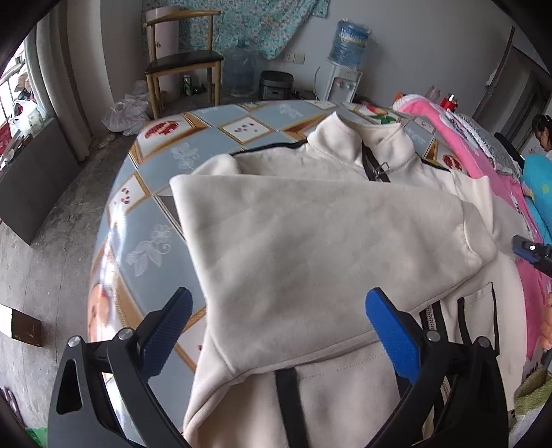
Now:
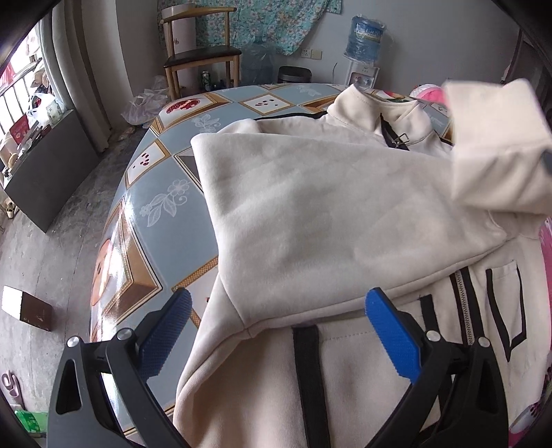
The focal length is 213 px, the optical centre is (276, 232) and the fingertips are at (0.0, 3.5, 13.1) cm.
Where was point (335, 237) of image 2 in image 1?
[312, 287]
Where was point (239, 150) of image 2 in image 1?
[218, 195]
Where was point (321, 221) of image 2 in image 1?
[299, 271]
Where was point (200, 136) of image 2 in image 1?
[179, 178]
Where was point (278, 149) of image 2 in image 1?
[257, 192]
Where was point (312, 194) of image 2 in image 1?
[291, 242]
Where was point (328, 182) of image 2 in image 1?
[306, 227]
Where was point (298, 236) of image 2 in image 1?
[277, 289]
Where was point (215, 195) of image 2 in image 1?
[198, 246]
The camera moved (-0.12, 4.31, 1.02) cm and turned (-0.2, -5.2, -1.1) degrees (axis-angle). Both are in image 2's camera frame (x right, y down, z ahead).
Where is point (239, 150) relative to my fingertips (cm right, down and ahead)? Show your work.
In image 1: (218, 195)
Lens distortion: too large to triangulate
Depth ≈ 19.8 cm
Right of the camera ≈ -3.7 cm
Down from the camera ≈ -8.1 cm
Offset = (right, down, depth) − fingertips = (-3.7, -8.1, 19.8) − (0.0, 3.5, 13.1) = (-3.7, -11.6, 6.7) cm
Would the fingertips close on that exact spot? no
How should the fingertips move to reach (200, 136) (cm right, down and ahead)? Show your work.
In image 1: (179, 178)
Lens distortion: too large to triangulate
Depth ≈ 20.4 cm
Right of the camera ≈ -8.3 cm
Down from the camera ≈ -10.4 cm
Offset = (right, down, depth) − fingertips = (-8.3, -10.4, 20.4) − (0.0, 3.5, 13.1) = (-8.3, -13.9, 7.3) cm
Would the fingertips close on that exact spot? no
